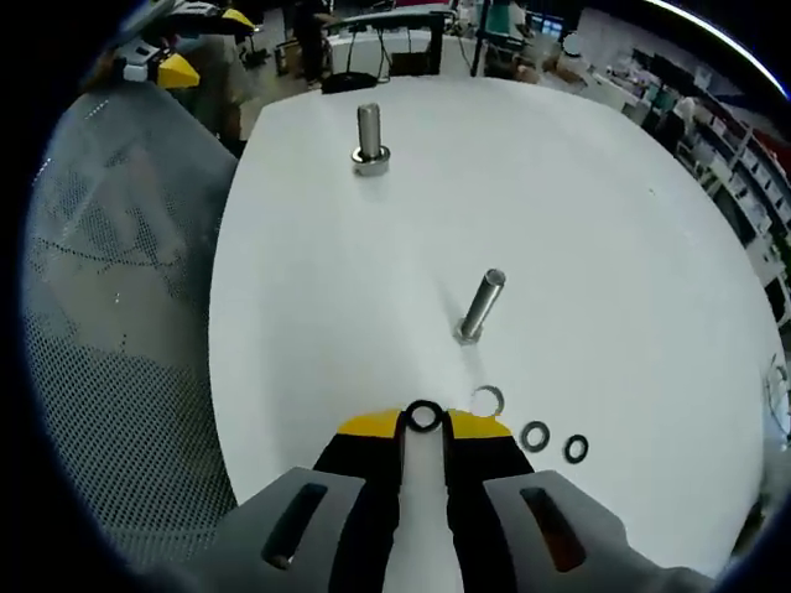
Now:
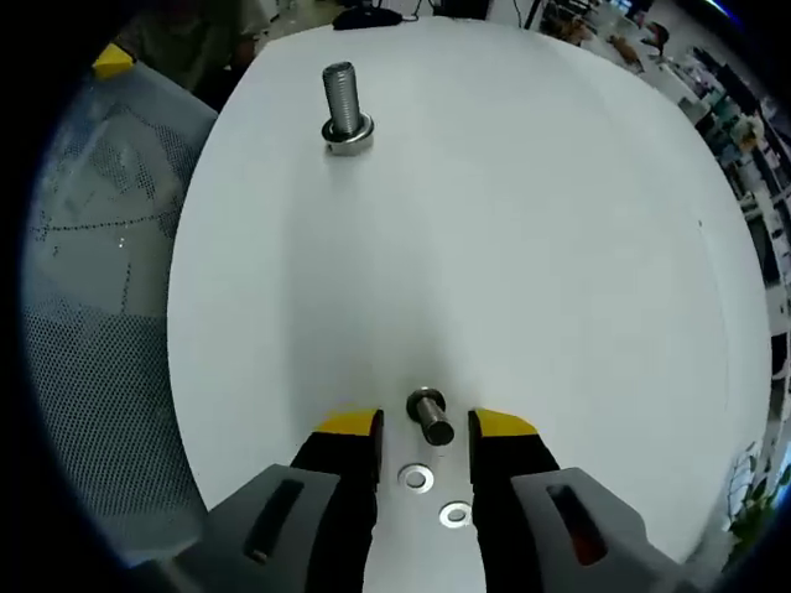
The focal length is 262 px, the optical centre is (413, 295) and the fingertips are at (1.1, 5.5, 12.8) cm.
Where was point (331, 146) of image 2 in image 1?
[358, 169]
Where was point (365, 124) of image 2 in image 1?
[384, 152]
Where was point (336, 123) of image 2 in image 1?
[363, 149]
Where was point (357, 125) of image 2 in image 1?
[378, 152]
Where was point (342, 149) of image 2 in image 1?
[370, 170]
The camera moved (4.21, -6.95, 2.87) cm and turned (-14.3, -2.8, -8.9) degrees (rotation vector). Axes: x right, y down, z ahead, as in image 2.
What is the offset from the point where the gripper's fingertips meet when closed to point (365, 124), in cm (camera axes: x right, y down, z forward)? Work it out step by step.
Same point in image 1: (384, 152)
Lens distortion: large, but it mostly cancels out here
Without the rotation = (384, 152) rotated by (14.3, 2.8, 8.9) degrees = (425, 50)
Parallax in y = 50 − 124 = -74 px
Pixels from centre = 50 − 295 = -245 px
Depth = (focal length × move down − pixels from centre × move ahead) ÷ parallax = (262 × (-6.95) − (-245) × 2.87) ÷ (-74) = (-1820.9 − (-703.15)) ÷ (-74) = -1117.75 ÷ (-74) = 15.1 cm
Right of the camera ≈ -3.3 cm
Down from the camera ≈ -11.8 cm
Offset = (right, down, depth) − fingertips = (-3.3, -11.8, 15.1) − (1.1, 5.5, 12.8) = (-4.4, -17.3, 2.3) cm
Between the fingers? no
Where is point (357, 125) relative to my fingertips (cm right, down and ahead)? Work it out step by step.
Same point in image 1: (378, 152)
Lens distortion: large, but it mostly cancels out here
Without the rotation = (378, 152) rotated by (14.3, 2.8, 8.9) degrees = (418, 49)
Parallax in y = 49 − 125 = -76 px
Pixels from centre = 49 − 295 = -246 px
Depth = (focal length × move down − pixels from centre × move ahead) ÷ parallax = (262 × (-6.95) − (-246) × 2.87) ÷ (-76) = (-1820.9 − (-706.02)) ÷ (-76) = -1114.88 ÷ (-76) = 14.7 cm
Right of the camera ≈ -3.8 cm
Down from the camera ≈ -11.5 cm
Offset = (right, down, depth) − fingertips = (-3.8, -11.5, 14.7) − (1.1, 5.5, 12.8) = (-4.9, -17.0, 1.9) cm
Between the fingers? no
